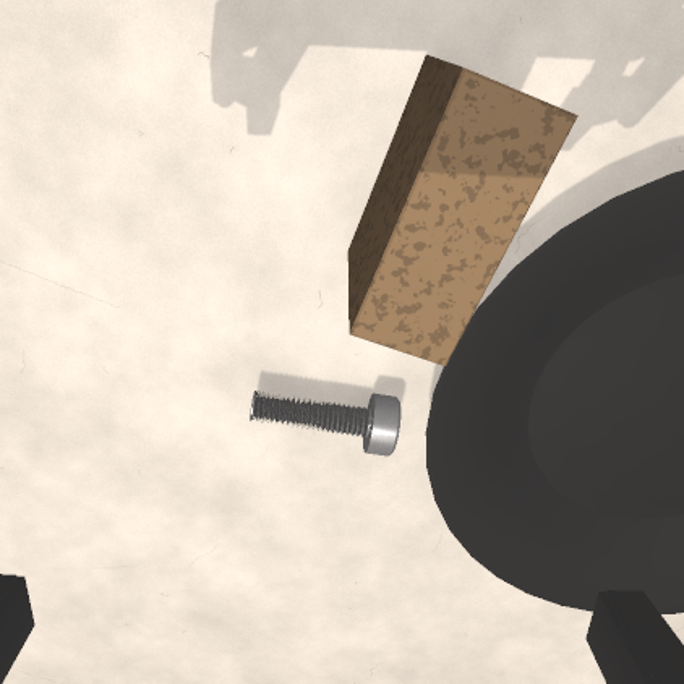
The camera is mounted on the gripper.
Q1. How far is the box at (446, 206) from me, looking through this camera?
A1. 177 millimeters.

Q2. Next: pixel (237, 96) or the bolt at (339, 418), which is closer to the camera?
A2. Pixel (237, 96).

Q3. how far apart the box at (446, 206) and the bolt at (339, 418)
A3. 144 millimeters.

